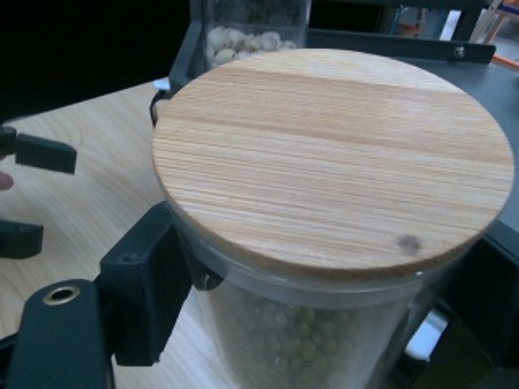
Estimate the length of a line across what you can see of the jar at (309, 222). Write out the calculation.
Real size ≈ 6.5 cm
Edge pixels: (189, 262), (511, 156)
Size in pixels = √((511 − 189)² + (262 − 156)²) = 339 px
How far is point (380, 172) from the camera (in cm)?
6.4
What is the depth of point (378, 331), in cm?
6.4
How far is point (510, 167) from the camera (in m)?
0.066
